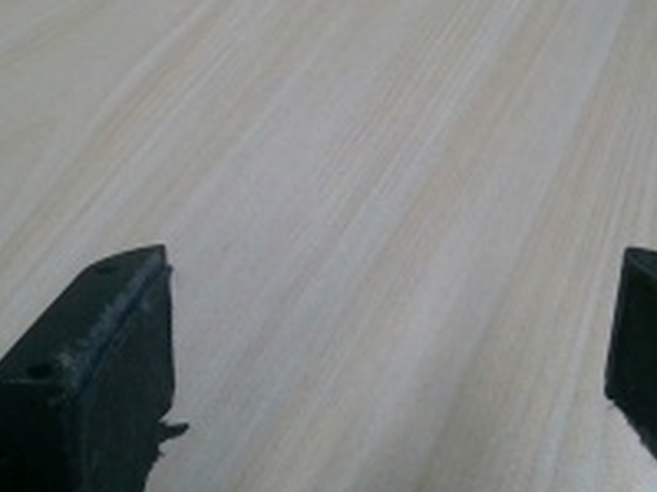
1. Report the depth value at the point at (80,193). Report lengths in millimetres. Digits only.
187
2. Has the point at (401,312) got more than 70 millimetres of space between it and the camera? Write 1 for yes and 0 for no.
1
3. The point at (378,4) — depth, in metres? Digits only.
0.234
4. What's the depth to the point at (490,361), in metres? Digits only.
0.162
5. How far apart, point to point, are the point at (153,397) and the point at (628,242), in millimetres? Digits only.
135
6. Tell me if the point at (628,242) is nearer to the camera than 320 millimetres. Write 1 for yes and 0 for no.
1
